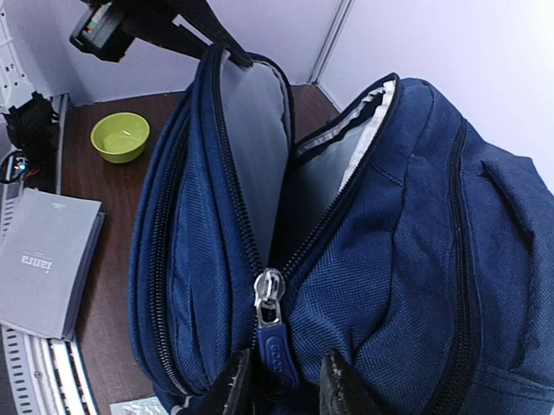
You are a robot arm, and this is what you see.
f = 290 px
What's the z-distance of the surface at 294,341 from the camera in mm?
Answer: 88 millimetres.
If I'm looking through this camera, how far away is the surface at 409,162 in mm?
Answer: 152 millimetres.
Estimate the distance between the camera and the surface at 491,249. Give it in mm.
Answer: 134 millimetres.
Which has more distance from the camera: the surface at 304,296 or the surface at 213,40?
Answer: The surface at 213,40.
